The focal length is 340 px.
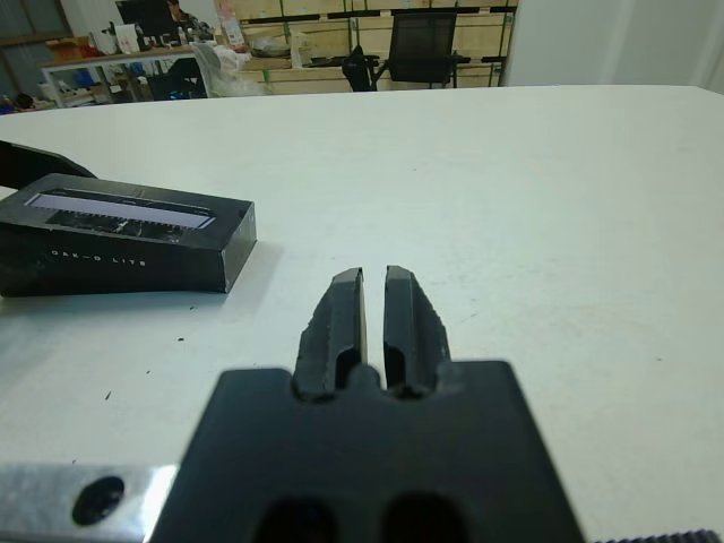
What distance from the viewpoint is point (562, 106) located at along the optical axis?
45.6 centimetres

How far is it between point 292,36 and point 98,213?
3.04 metres

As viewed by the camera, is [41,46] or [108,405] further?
[41,46]

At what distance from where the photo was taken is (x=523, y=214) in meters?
0.22

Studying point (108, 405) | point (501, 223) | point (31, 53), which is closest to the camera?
point (108, 405)

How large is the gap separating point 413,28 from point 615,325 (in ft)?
8.33

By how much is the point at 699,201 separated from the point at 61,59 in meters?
4.44

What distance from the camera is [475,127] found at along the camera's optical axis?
39.4 centimetres

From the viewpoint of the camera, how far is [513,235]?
0.659 feet

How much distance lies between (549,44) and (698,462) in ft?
9.12

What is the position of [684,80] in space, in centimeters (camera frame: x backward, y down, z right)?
(-204.7, -133.3, 197.4)

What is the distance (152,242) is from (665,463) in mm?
206

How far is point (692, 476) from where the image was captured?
9.3cm

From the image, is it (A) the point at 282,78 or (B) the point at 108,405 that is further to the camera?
(A) the point at 282,78

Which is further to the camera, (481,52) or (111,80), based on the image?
(111,80)

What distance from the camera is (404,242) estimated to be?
0.20 meters

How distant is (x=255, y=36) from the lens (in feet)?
8.35

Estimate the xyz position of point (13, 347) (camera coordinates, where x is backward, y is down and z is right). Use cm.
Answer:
(-14.2, 2.5, -15.8)

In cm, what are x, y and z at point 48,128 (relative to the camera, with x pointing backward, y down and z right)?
(-50.5, -25.3, -50.8)

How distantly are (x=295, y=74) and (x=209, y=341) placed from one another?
9.228 feet

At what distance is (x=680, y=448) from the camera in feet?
0.33

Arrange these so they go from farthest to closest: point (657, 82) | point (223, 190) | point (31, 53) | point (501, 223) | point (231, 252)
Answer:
1. point (31, 53)
2. point (657, 82)
3. point (223, 190)
4. point (501, 223)
5. point (231, 252)

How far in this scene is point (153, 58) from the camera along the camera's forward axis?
2748mm
